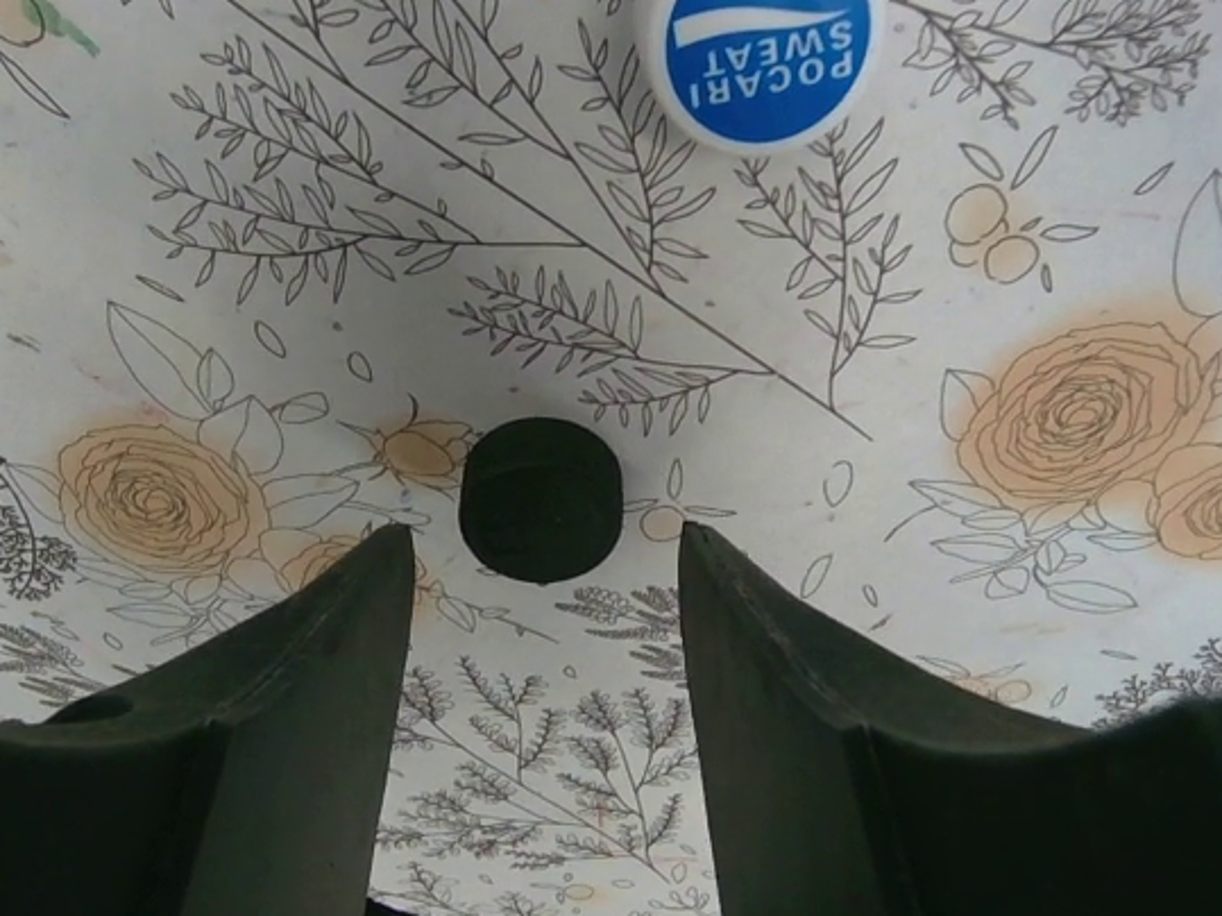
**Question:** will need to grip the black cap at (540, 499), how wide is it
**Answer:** 1.1 in.

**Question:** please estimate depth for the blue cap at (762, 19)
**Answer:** 4.1 in.

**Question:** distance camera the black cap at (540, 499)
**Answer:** 6.0 in.

